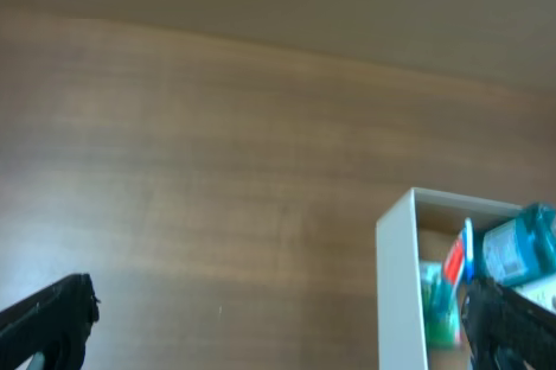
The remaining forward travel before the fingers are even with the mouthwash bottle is 25.3 cm.
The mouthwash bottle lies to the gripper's right.
